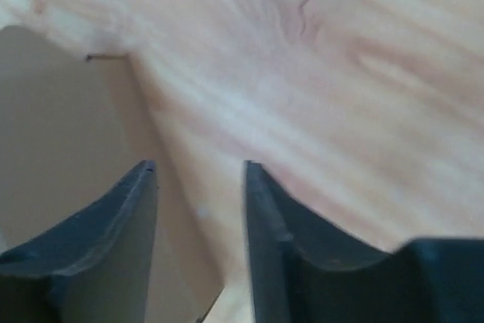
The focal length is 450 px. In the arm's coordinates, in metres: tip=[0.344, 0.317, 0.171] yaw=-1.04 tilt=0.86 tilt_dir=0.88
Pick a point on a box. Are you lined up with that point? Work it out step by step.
Box: at (24, 120)
Spot straight below the gripper: (281, 126)
Offset right in the image ≈ -0.114 m
Offset up in the image ≈ 0.010 m
Image right, in the arm's axes = (cos(yaw), sin(yaw)) = (cos(-1.04), sin(-1.04)) = (0.506, -0.862)
Image up, in the arm's axes = (-sin(yaw), cos(yaw)) = (0.862, 0.506)
Move = offset right · image right + offset up · image up = -0.114 · (0.506, -0.862) + 0.010 · (0.862, 0.506) = (-0.049, 0.103) m
Target = tip + move = (0.344, 0.317) + (-0.049, 0.103) = (0.295, 0.420) m
Length of the move = √((-0.049)² + 0.103²) = 0.114 m
Lined up (within 0.02 m)? 0.114 ≥ 0.02, so no
